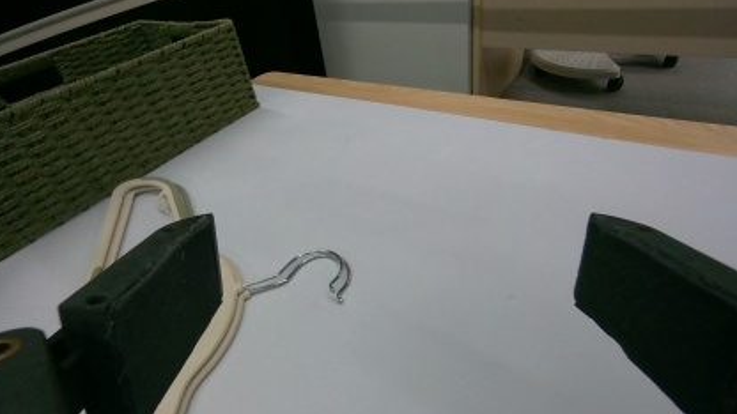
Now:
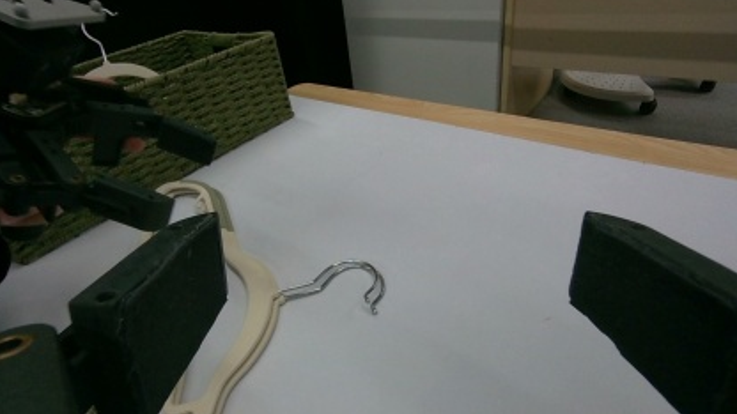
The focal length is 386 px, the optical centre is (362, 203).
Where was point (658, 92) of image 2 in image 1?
[624, 69]
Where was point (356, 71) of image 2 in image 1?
[329, 59]
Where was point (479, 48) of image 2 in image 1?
[448, 31]
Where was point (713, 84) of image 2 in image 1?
[675, 59]
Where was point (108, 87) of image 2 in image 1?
moved
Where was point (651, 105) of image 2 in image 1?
[618, 82]
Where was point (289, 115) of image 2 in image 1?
[254, 106]
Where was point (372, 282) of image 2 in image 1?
[338, 271]
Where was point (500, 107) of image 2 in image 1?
[472, 89]
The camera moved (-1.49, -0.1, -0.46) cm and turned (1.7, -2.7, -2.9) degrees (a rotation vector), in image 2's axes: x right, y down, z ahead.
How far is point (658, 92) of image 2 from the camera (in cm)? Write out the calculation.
Same point in image 1: (624, 69)
Lens distortion: small
Corrected for the turn = (624, 69) rotated by (-1.7, 2.7, 2.9) degrees = (655, 92)
Disparity in x = 655 - 658 = -3 px, too small to triangulate
Estimated depth ~ 172.7 cm
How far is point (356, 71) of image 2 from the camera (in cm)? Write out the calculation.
Same point in image 1: (329, 59)
Lens distortion: small
Corrected for the turn = (329, 59) rotated by (-1.7, 2.7, 2.9) degrees = (354, 71)
Disparity in x = 354 - 356 = -2 px, too small to triangulate
Estimated depth ~ 181.1 cm
